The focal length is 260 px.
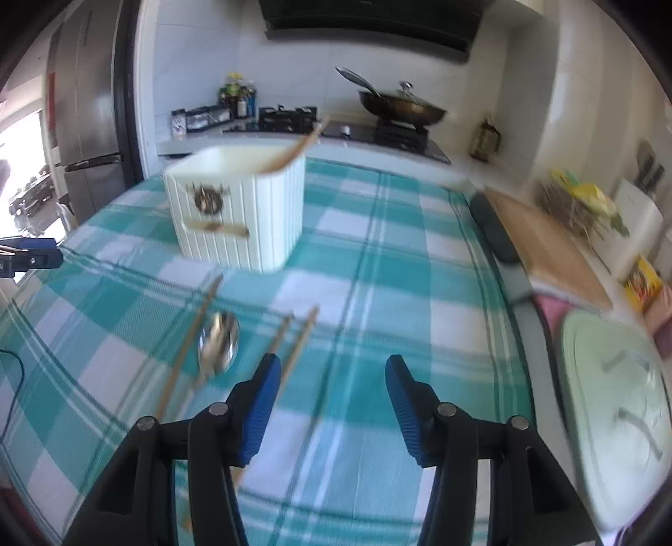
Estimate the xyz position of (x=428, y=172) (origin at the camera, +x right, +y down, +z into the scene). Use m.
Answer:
(0.249, -0.303, 0.582)

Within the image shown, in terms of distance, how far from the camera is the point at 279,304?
276 millimetres

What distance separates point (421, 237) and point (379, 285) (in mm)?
157

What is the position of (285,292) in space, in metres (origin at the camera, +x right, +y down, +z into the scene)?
(-0.052, 0.003, 0.288)

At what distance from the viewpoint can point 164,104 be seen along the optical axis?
596 millimetres

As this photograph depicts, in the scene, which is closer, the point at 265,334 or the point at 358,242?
the point at 265,334

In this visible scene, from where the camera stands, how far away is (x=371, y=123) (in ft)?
3.255

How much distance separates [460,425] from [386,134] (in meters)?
0.883

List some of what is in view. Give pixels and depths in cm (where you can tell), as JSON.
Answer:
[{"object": "pale green tray", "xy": [618, 415]}, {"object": "fridge", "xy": [83, 126]}, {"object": "dark mat", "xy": [492, 229], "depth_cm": 37.2}, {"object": "spoon", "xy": [219, 342], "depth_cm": 21.3}, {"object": "cutting board", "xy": [550, 243], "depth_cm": 31.4}]

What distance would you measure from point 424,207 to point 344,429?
1.509ft

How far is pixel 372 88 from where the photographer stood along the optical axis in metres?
0.567

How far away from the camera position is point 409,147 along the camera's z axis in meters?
0.700

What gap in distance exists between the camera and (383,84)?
85.1cm

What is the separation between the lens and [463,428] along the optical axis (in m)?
0.064

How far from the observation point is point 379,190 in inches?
20.81

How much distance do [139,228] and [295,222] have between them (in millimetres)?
301

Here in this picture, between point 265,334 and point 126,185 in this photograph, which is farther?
point 126,185

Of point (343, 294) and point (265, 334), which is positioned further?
point (343, 294)
